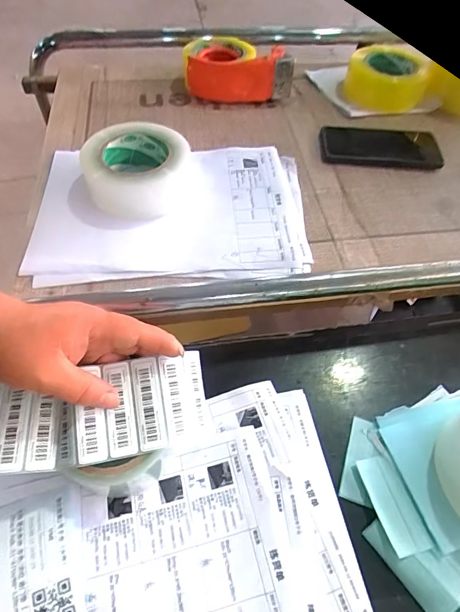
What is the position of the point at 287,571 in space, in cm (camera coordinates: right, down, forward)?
(4.2, 19.7, 28.3)

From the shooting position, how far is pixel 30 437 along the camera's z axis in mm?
286

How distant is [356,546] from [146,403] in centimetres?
20.0

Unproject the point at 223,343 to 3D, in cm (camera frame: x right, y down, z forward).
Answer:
(-0.6, 4.0, 40.7)

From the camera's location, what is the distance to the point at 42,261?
408 millimetres

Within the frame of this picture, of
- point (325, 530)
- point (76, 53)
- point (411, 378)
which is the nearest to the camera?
point (325, 530)

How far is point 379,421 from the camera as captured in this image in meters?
0.35

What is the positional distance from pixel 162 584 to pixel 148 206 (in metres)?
0.36

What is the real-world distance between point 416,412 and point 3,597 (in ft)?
1.18

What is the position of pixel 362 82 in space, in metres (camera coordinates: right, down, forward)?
(0.201, -0.339, 0.579)

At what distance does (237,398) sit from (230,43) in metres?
0.56

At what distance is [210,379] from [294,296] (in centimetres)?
11.4

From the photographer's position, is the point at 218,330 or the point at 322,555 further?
the point at 218,330

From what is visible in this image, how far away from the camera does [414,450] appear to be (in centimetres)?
33.9

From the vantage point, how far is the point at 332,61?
2.145ft

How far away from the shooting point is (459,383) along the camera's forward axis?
0.38 metres

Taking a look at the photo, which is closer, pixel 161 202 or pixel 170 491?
pixel 170 491

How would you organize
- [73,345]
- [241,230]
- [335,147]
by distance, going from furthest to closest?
1. [335,147]
2. [241,230]
3. [73,345]

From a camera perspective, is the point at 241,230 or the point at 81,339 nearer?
the point at 81,339

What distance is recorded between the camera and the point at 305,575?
0.28 m

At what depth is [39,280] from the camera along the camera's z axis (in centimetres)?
39.4

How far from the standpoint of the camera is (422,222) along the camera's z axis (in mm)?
455

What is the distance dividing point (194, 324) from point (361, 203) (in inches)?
9.98
